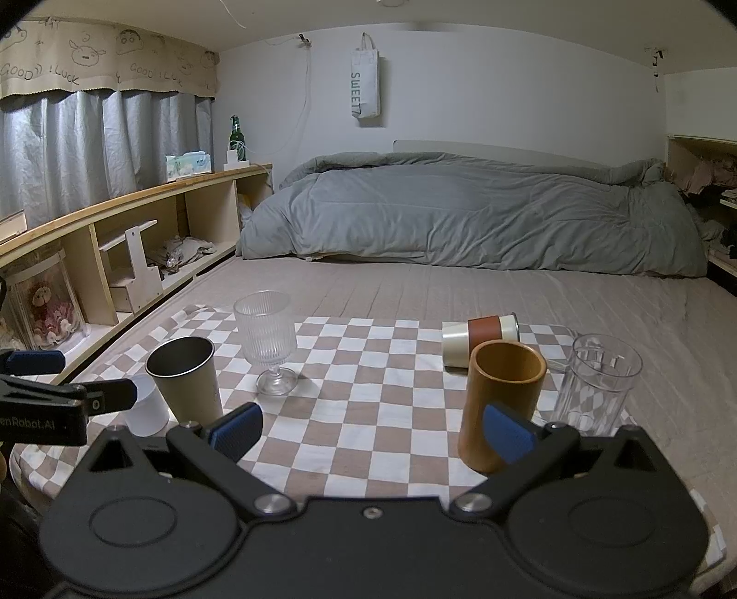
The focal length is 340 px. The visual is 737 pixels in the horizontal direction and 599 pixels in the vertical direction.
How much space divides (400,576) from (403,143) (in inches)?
58.45

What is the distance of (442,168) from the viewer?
1222 mm

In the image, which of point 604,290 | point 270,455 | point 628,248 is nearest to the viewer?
point 270,455

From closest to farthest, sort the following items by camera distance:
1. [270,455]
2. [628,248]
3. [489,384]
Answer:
[489,384], [270,455], [628,248]

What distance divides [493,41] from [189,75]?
4.297 feet

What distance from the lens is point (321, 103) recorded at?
4.131 ft

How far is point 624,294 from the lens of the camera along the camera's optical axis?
84.4cm

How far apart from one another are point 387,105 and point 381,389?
127.6 cm

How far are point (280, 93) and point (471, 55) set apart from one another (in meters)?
0.850

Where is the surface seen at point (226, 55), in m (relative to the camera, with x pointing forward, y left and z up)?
(1.163, 0.721, 1.273)

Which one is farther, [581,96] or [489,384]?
[581,96]

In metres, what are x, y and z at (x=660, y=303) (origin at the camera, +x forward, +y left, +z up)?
(0.779, -0.870, 0.049)

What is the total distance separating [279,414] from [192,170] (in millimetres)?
1036

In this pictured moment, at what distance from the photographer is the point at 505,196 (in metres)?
1.125

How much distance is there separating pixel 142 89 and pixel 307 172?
77.7 centimetres

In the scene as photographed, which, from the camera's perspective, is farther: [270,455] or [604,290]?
[604,290]

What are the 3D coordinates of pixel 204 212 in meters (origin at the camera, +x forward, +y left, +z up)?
(1.185, 0.680, 0.423)

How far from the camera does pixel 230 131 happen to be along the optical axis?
4.393 feet

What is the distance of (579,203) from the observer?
108.1 centimetres

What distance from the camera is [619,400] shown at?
241mm

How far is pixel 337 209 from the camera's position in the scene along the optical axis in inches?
43.31

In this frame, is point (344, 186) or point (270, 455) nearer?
point (270, 455)

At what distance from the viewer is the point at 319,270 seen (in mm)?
1058
